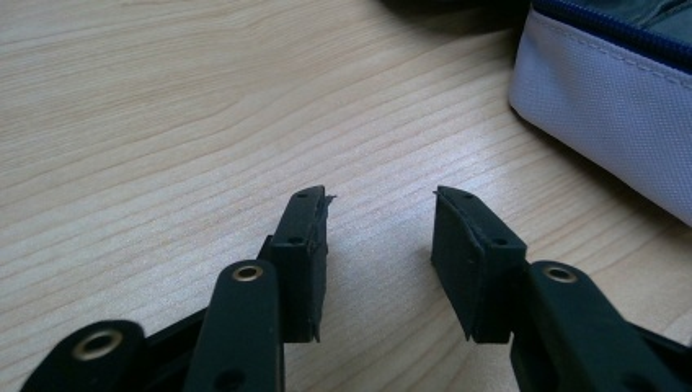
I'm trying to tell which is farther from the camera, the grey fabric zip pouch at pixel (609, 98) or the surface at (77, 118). the surface at (77, 118)
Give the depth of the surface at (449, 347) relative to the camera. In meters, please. ~0.097 m
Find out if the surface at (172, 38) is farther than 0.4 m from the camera nope
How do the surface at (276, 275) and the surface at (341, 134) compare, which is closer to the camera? the surface at (276, 275)
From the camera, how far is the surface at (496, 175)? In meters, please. ~0.127 m
